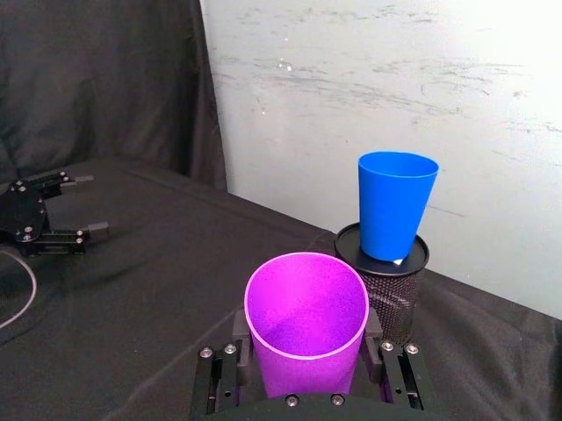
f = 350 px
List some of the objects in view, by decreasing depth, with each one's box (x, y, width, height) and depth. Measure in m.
1. black mesh container: [335, 223, 94, 122]; 0.287 m
2. blue cup: [358, 152, 81, 109]; 0.257 m

